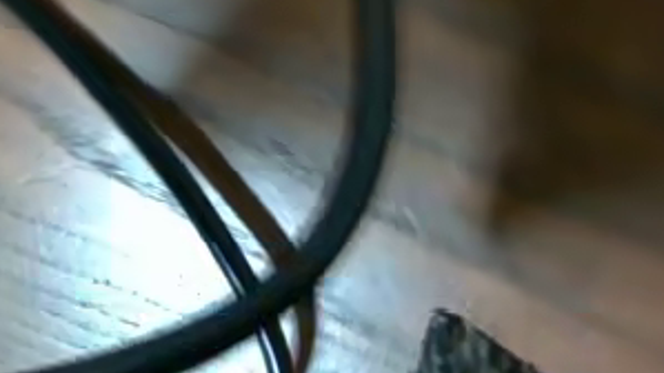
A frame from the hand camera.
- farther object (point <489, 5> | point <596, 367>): point <596, 367>
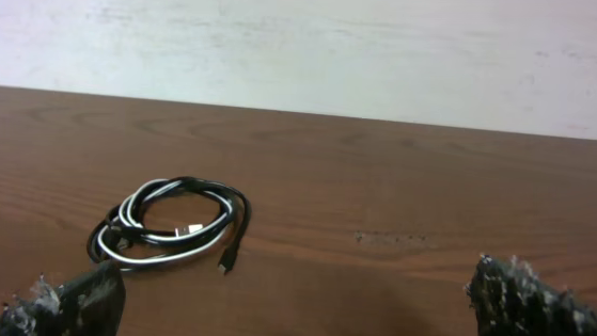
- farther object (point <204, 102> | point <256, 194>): point <204, 102>
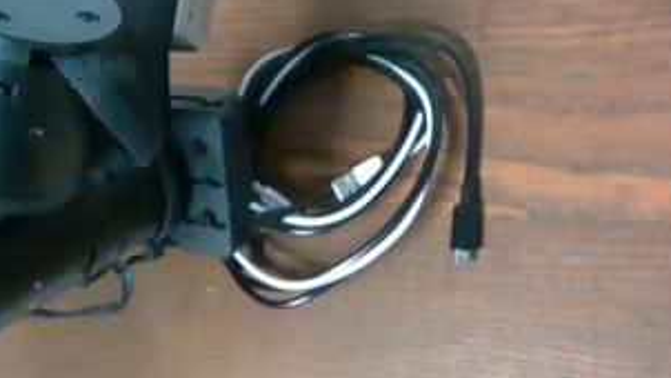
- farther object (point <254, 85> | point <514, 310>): point <254, 85>
